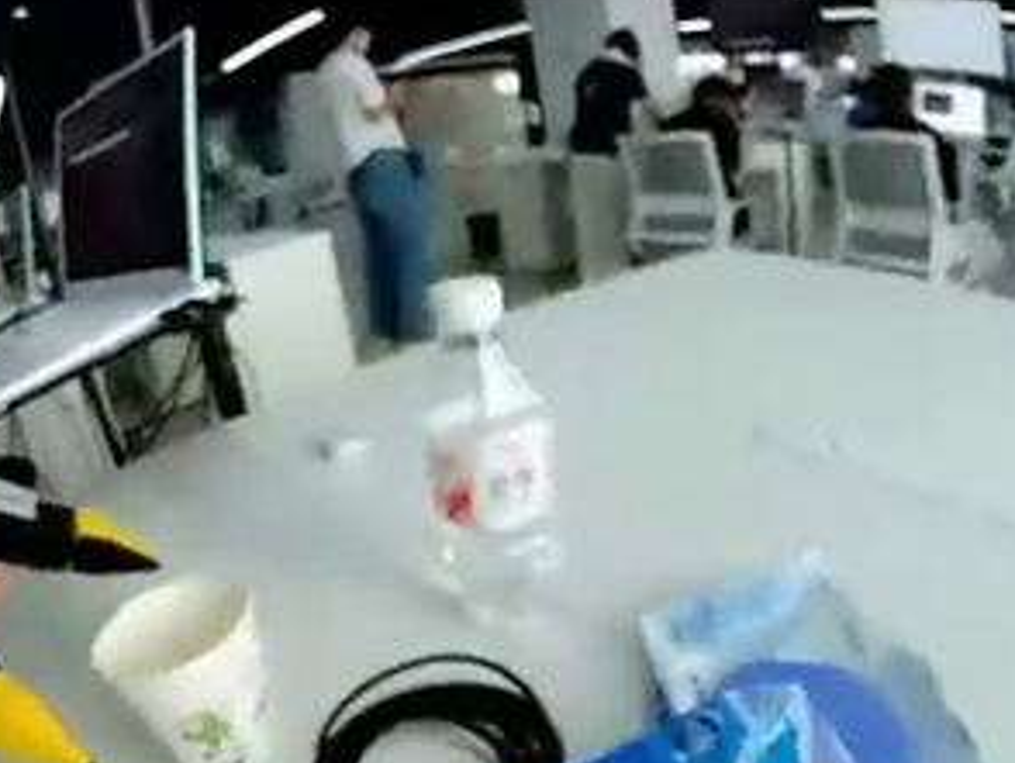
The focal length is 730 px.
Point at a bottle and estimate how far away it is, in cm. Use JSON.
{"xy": [488, 440], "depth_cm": 33.0}
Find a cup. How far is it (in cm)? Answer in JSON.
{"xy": [205, 716], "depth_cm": 28.1}
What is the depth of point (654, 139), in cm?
280.2
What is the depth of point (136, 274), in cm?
68.1
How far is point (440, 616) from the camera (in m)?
0.403
